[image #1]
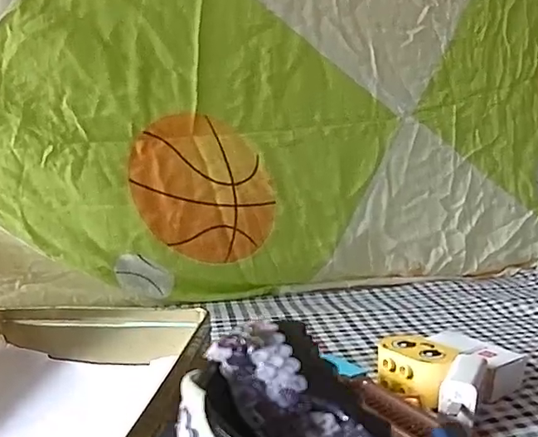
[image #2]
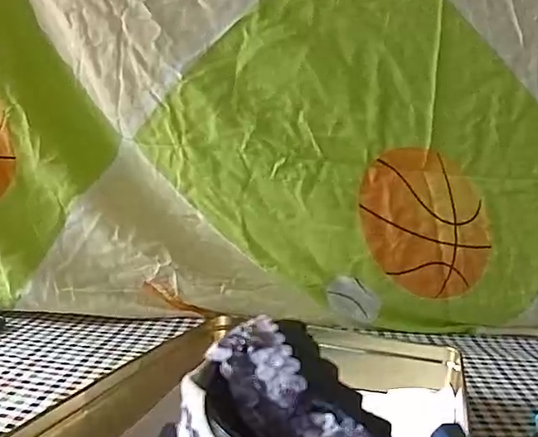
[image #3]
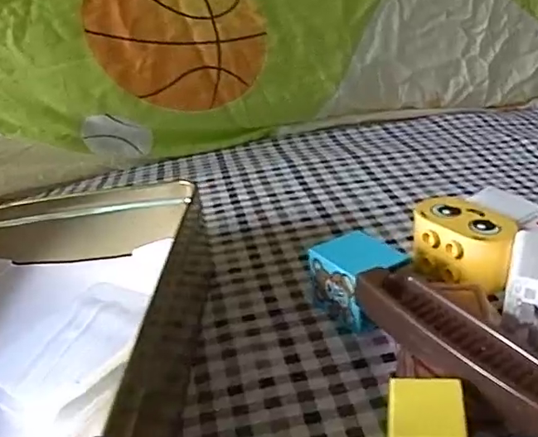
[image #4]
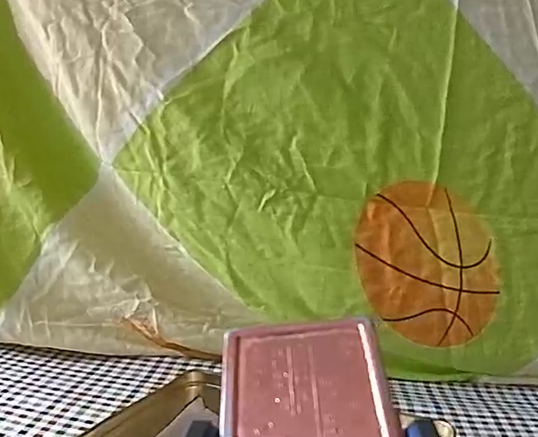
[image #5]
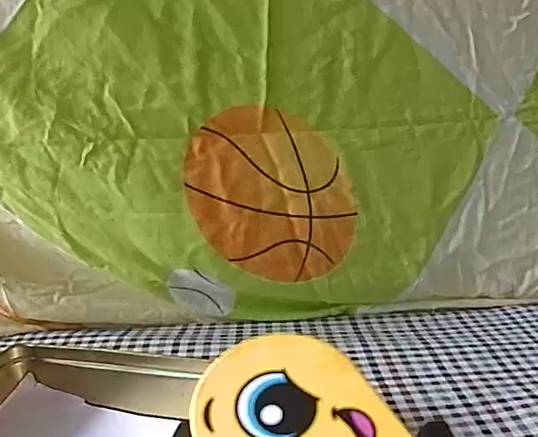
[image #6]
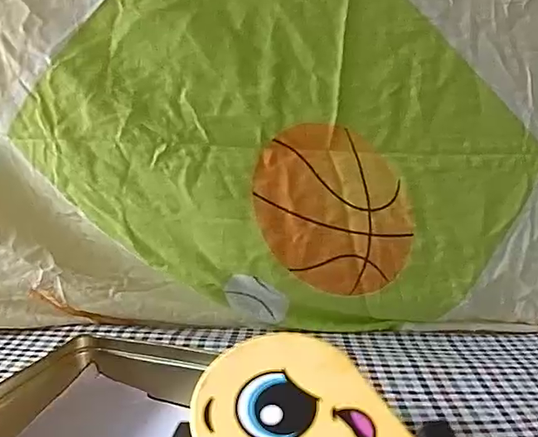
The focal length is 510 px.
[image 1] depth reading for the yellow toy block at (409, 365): 30.6 cm.
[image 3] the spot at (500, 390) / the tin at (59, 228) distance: 26.8 cm.
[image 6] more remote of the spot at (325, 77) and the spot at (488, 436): The spot at (325, 77).
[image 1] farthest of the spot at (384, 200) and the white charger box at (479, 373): The spot at (384, 200).
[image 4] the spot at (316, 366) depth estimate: 12.4 cm.
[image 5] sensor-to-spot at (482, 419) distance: 30.5 cm.
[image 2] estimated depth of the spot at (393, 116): 51.0 cm.
